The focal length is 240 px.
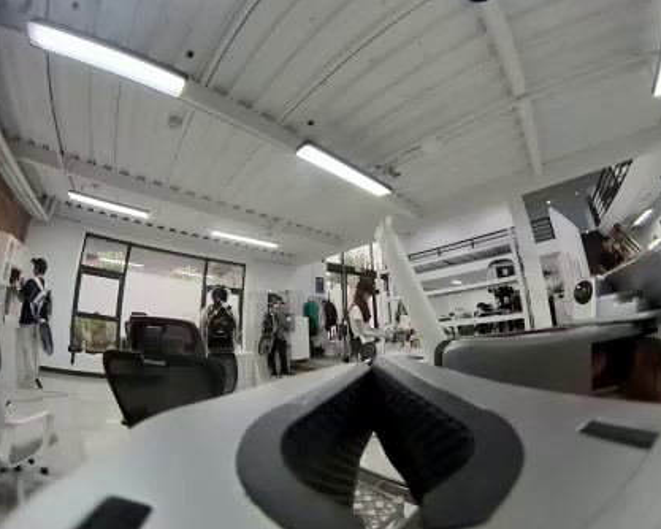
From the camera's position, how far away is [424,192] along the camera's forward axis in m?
3.325

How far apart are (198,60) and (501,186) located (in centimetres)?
355.3

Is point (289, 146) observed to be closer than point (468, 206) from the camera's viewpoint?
Yes

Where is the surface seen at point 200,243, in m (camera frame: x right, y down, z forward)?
(-2.670, -0.411, 4.644)

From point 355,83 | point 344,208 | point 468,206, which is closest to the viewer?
point 355,83

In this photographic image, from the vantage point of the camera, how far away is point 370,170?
107.43 inches

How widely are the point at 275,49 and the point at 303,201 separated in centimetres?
231.9

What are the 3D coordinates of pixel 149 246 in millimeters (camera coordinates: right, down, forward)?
(-3394, -296, 3987)

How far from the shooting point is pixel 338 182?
3027mm

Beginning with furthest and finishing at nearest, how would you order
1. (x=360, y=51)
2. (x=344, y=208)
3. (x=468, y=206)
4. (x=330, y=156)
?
(x=344, y=208) → (x=468, y=206) → (x=330, y=156) → (x=360, y=51)

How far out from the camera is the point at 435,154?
2412 mm

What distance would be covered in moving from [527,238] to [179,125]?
4001mm

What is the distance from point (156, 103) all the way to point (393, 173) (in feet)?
8.551

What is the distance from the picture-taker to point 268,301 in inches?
187.95

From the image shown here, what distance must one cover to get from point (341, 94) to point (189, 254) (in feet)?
13.890

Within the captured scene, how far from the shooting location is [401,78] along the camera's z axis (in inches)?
58.53

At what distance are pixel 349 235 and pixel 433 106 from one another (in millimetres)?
3060

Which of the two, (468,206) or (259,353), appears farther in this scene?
(259,353)

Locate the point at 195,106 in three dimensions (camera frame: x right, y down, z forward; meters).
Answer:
(-1.001, -1.111, 1.423)

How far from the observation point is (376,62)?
1361mm

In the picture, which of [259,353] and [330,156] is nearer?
[330,156]

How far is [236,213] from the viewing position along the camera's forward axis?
3.549 m

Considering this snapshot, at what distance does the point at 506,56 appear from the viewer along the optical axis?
3.328 ft
